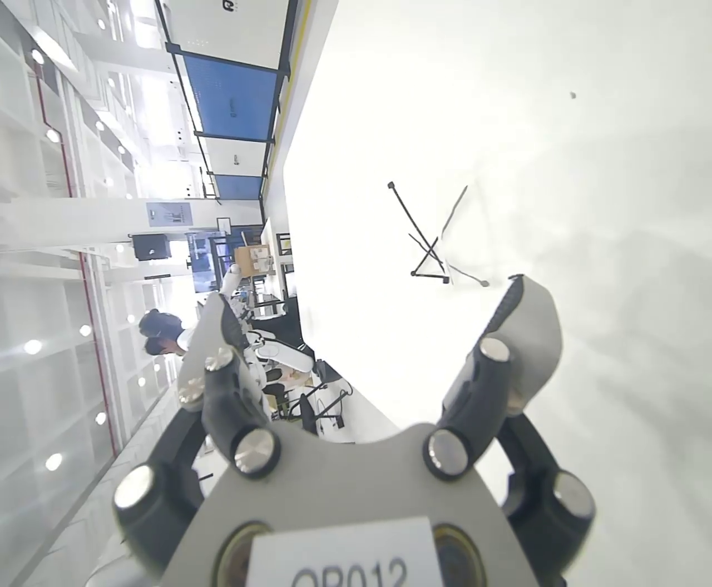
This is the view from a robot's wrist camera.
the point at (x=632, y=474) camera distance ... 4.9 inches
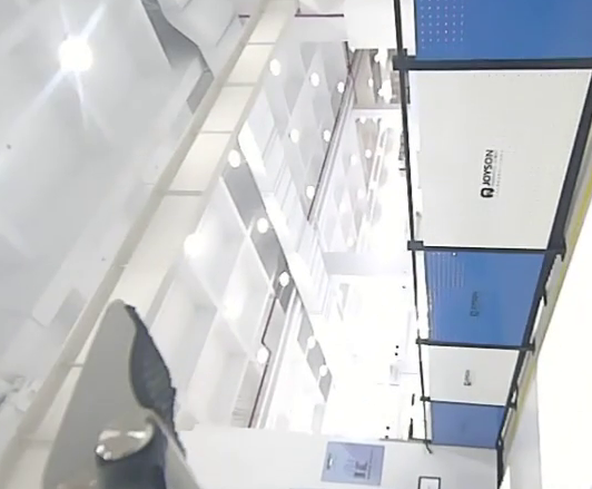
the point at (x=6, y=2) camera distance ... 214.0 inches
